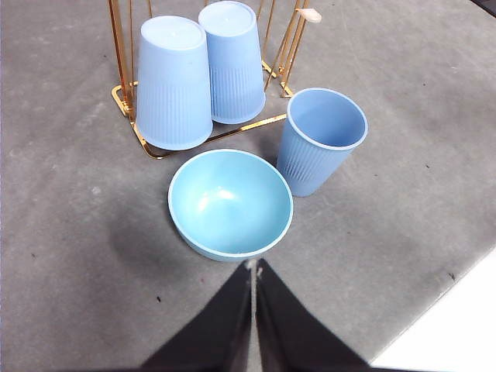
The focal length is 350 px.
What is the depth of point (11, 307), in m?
0.303
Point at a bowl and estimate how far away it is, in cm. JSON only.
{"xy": [231, 201], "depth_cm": 38.8}
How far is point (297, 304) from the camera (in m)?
0.090
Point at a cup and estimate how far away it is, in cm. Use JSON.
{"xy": [326, 125], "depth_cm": 39.6}
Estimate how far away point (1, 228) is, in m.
0.339
